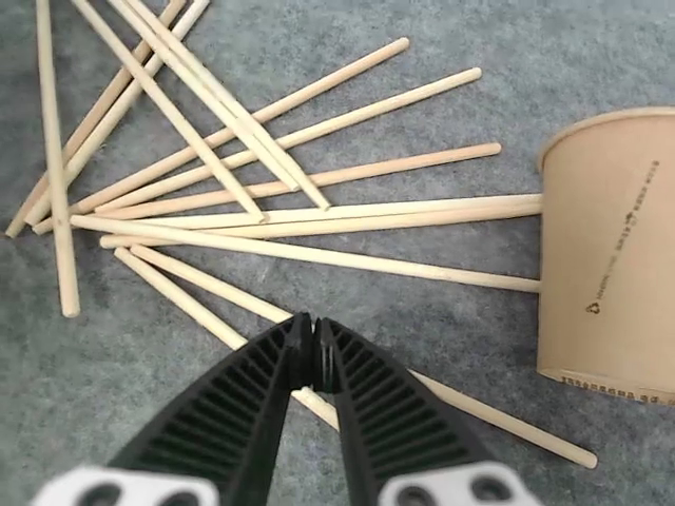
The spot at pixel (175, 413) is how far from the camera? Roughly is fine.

Roughly 9 centimeters.

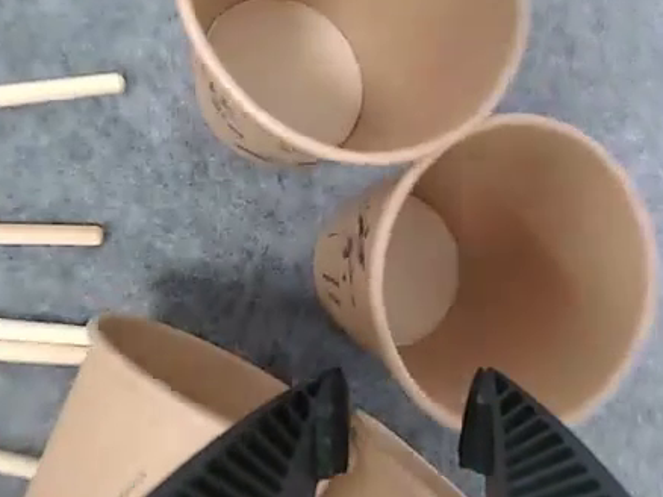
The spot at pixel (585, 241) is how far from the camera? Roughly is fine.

Roughly 19 centimeters.

